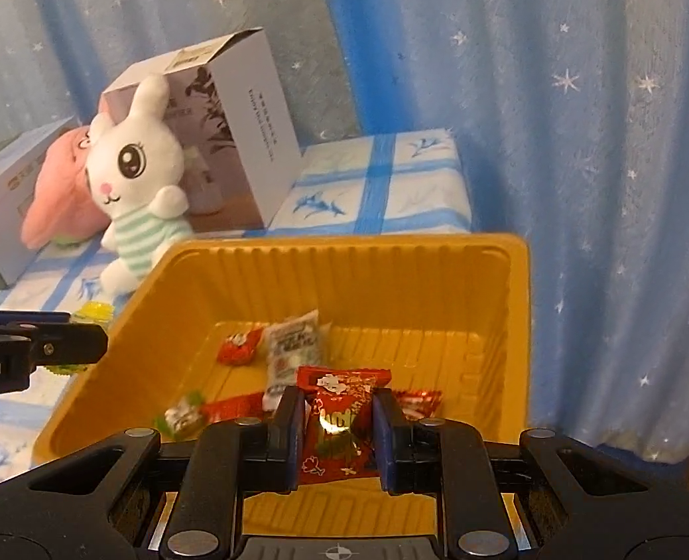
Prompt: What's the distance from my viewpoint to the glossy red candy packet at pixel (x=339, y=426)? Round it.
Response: 13 centimeters

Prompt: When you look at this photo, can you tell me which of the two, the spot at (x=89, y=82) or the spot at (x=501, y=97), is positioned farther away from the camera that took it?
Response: the spot at (x=89, y=82)

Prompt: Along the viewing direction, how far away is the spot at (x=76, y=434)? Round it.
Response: 28 centimeters

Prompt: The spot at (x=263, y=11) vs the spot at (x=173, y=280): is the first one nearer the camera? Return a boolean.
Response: false

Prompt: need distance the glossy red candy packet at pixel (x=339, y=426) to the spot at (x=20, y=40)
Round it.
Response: 96 centimeters

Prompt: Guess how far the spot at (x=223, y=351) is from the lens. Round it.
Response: 36 centimeters

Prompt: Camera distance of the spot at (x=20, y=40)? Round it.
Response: 70 centimeters

